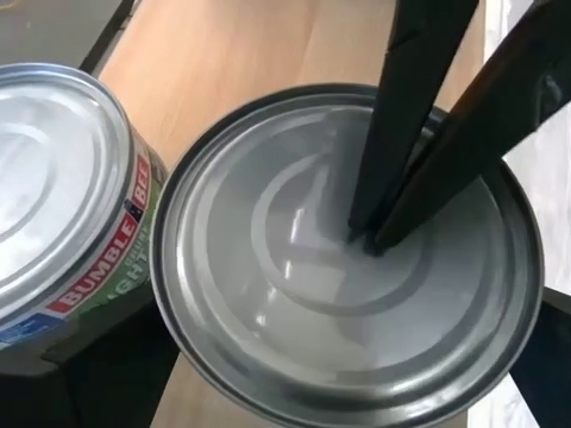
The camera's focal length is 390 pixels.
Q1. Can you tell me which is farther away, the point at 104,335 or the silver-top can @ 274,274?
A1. The silver-top can @ 274,274.

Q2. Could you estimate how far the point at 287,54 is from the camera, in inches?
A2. 7.9 in.

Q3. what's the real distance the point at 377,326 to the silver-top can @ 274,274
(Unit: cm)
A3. 2.6 cm.

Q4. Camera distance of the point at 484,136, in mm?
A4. 71 mm.

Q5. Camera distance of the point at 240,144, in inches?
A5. 3.9 in.

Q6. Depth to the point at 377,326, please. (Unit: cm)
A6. 8.2 cm.

